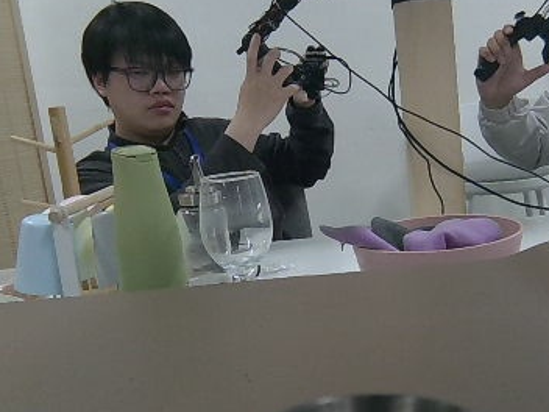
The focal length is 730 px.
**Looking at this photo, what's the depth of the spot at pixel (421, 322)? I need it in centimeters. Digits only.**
50.9

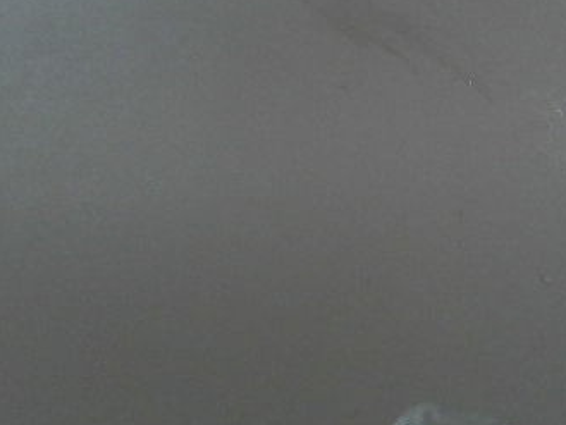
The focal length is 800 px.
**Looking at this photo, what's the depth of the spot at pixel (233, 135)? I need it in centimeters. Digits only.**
29.6

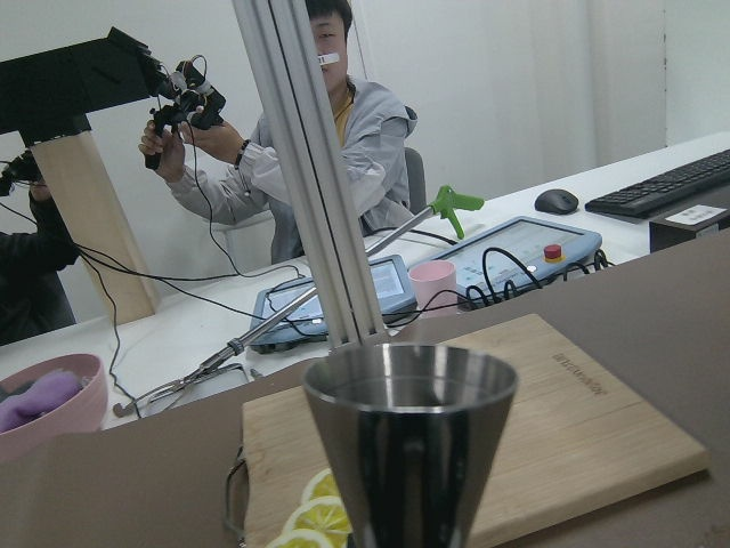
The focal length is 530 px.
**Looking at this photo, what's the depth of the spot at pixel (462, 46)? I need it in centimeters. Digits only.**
247.0

